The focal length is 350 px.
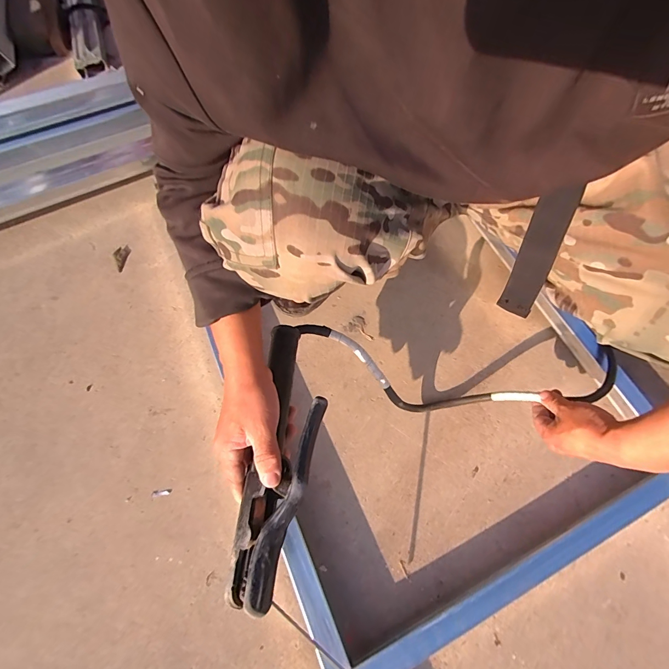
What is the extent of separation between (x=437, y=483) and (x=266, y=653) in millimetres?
297

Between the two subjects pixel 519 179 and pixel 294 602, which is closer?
pixel 519 179

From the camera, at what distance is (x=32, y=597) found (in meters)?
0.429

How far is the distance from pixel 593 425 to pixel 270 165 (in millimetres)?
415

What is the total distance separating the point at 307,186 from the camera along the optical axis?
22.7cm

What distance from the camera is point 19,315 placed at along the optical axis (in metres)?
0.596

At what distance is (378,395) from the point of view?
55.2 cm

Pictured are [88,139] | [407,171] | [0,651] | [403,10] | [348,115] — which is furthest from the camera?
[88,139]

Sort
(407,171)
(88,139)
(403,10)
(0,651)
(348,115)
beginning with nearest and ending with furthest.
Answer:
(403,10) → (348,115) → (407,171) → (0,651) → (88,139)

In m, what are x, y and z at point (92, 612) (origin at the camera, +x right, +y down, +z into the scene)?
(-0.293, 0.337, 0.423)

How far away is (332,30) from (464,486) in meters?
0.530

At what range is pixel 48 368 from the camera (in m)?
0.556

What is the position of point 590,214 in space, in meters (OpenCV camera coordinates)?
(0.220, -0.103, 0.301)

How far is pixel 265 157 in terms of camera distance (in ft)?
0.760

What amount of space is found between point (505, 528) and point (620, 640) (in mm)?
169

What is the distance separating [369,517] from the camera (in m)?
0.481

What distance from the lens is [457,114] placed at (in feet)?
0.693

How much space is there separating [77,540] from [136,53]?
0.549m

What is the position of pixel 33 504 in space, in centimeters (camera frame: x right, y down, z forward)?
(-40.9, 23.1, 47.4)

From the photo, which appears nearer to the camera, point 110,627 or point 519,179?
point 519,179

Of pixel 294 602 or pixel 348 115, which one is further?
pixel 294 602

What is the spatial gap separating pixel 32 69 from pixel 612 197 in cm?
119.0

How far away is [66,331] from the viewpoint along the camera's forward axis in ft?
1.922
